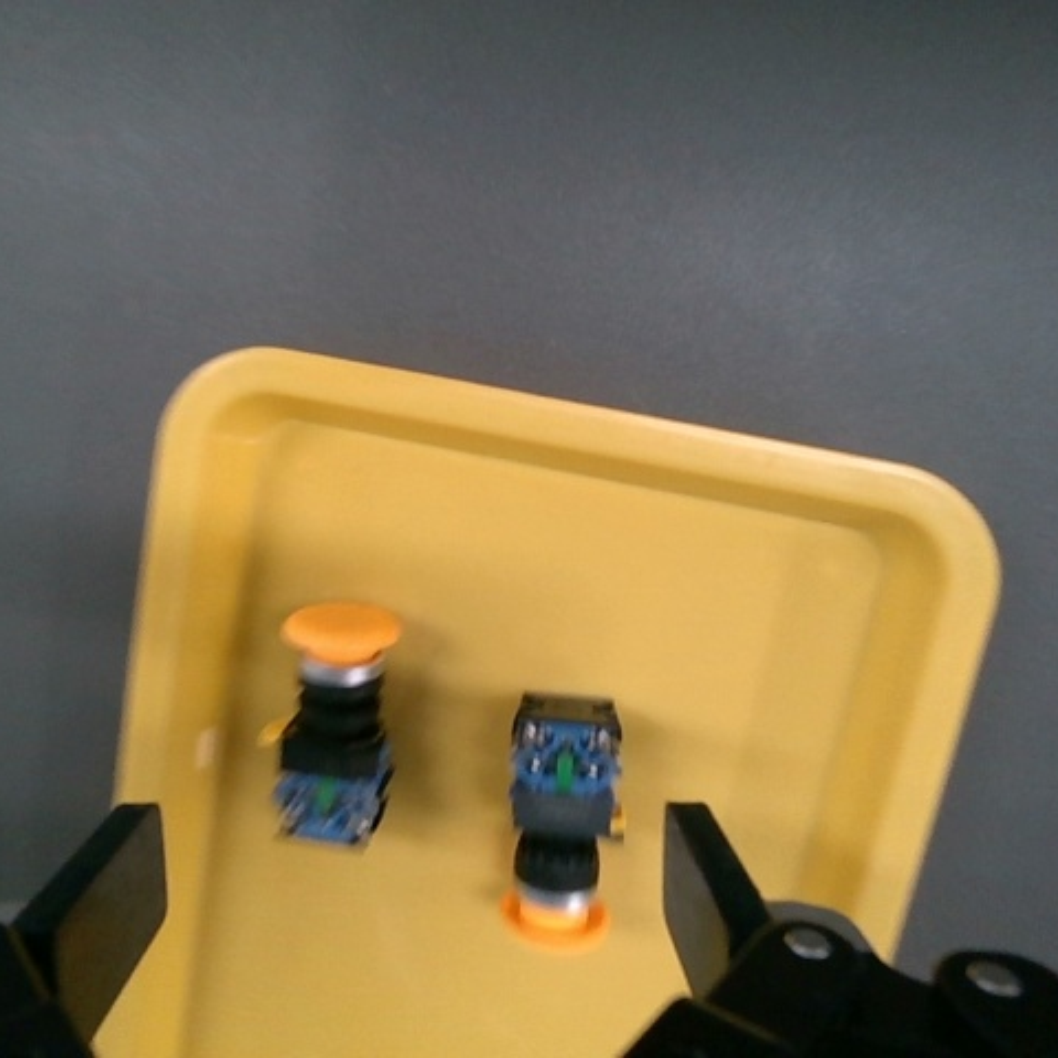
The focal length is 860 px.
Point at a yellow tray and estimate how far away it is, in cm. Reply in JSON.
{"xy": [779, 605], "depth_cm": 28.9}
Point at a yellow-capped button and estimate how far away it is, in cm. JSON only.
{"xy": [338, 633], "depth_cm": 27.8}
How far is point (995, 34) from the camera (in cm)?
25.9
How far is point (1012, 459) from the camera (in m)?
0.274
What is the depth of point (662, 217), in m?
0.279
